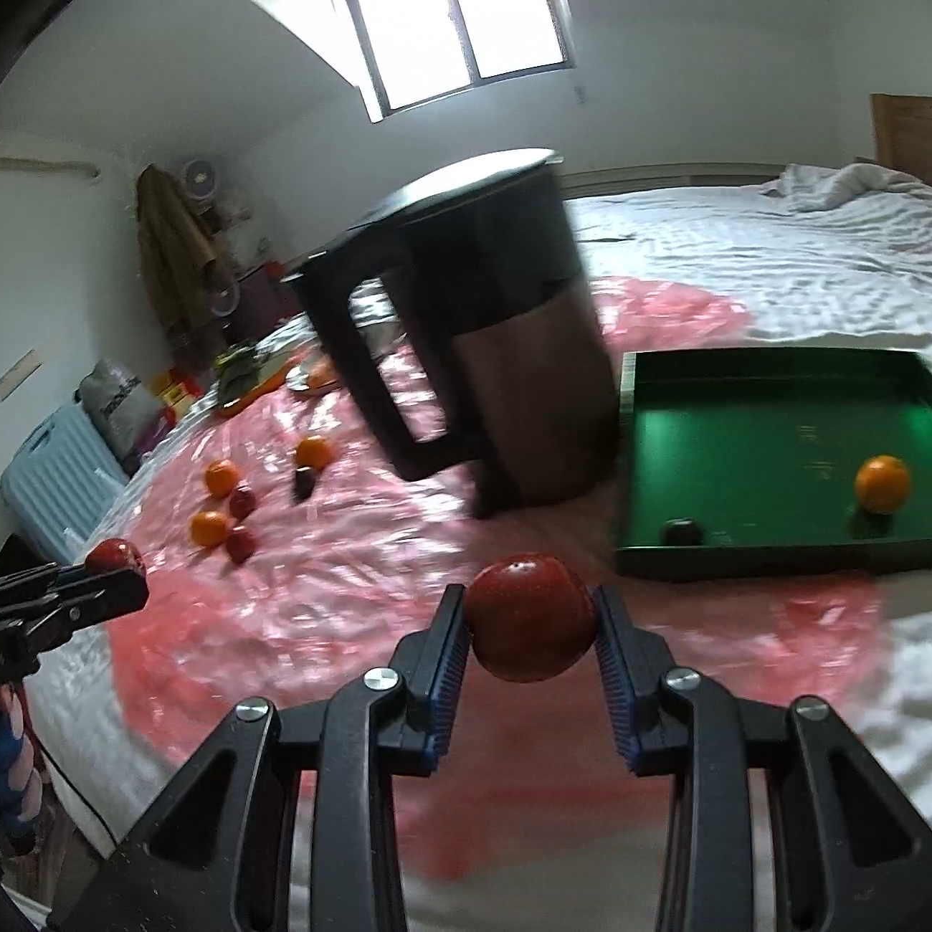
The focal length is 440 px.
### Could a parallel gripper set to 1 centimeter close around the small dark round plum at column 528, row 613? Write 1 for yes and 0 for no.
0

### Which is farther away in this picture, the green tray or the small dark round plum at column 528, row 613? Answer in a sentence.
In this photo, of the green tray and the small dark round plum at column 528, row 613, the more distant one is the green tray.

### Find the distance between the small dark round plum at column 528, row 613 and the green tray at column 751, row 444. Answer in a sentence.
The distance of the small dark round plum at column 528, row 613 from the green tray at column 751, row 444 is about 27.9 centimeters.

